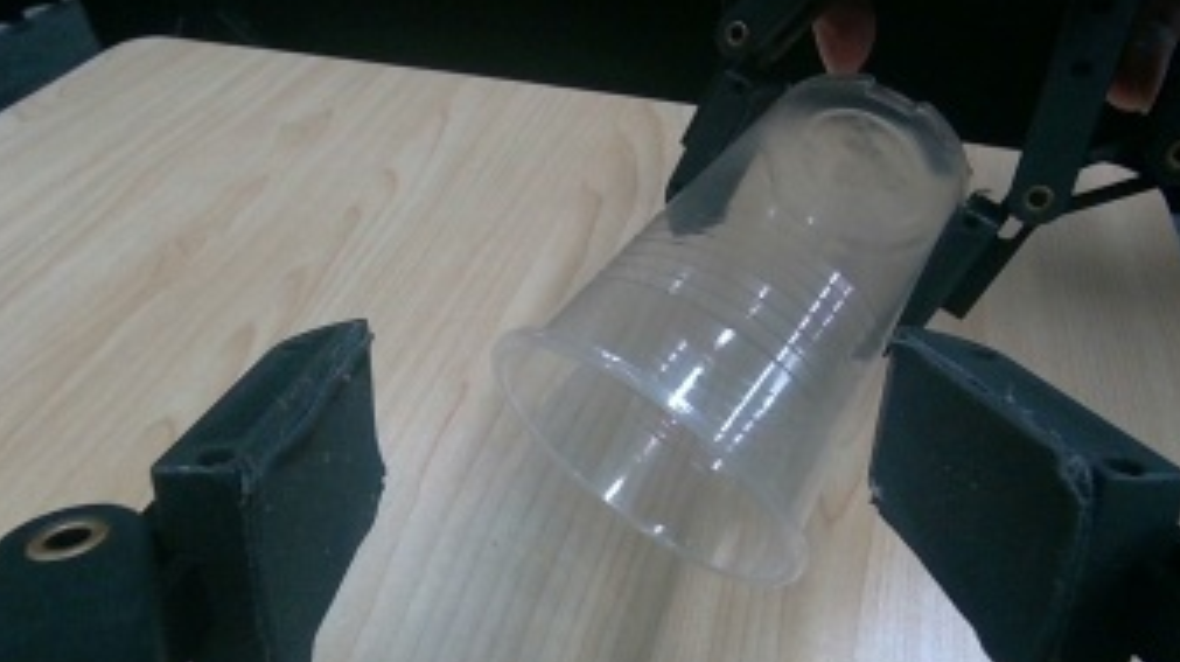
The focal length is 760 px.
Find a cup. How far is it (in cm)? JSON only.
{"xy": [684, 383], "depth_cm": 12.2}
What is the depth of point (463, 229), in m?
0.339
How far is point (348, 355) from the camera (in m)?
0.091
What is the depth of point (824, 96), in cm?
15.9
